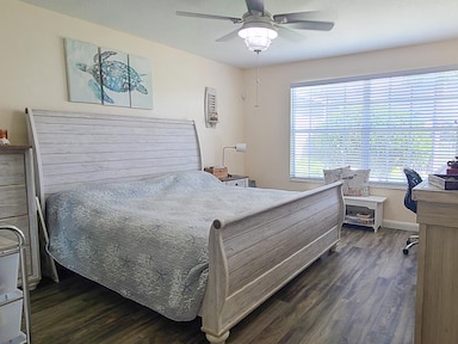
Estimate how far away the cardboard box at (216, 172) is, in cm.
459.0
